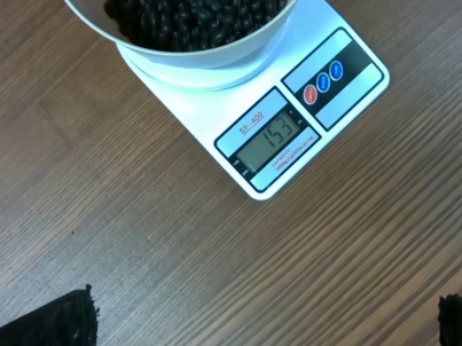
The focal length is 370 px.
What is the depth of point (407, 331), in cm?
30.5
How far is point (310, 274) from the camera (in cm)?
30.6
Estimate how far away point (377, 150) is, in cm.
31.4
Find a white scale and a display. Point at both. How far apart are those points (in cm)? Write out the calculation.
White scale: at (265, 109), depth ≈ 29.2 cm
Display: at (280, 132), depth ≈ 29.4 cm
Gap in the image plane ≈ 2.1 cm
Depth gap = 29.4 - 29.2 = 0.2 cm
Distance = sqrt(gap in the image plane^2 + depth gap^2) = sqrt(2.1^2 + 0.2^2) = 2.1 cm
